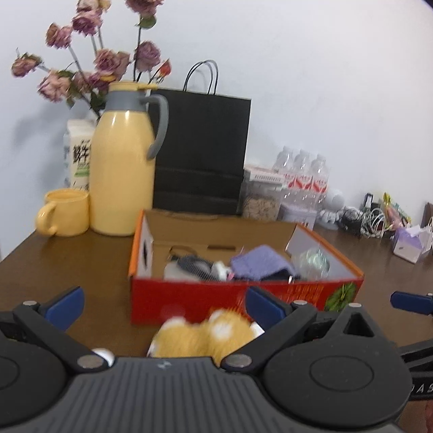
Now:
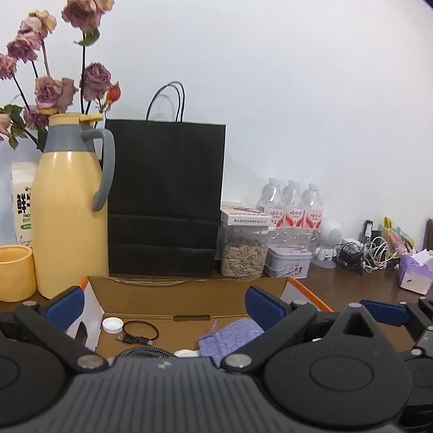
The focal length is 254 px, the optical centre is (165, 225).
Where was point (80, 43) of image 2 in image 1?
[138, 25]
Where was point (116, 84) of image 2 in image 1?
[167, 61]
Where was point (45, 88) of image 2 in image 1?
[106, 59]
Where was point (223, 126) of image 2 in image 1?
[249, 101]
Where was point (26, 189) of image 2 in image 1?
[82, 142]
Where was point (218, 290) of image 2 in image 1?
[243, 227]
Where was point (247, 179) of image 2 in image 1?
[265, 146]
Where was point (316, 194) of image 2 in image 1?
[323, 163]
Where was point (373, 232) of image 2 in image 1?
[373, 204]
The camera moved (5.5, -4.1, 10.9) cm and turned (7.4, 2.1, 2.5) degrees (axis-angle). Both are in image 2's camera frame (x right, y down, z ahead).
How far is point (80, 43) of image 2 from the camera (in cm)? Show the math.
Match in image 1: (138, 25)
Lens distortion: too large to triangulate
Depth by eye ≈ 30.8 cm
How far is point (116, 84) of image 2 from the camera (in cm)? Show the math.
Match in image 1: (167, 61)
Lens distortion: too large to triangulate
Depth by eye ≈ 36.8 cm
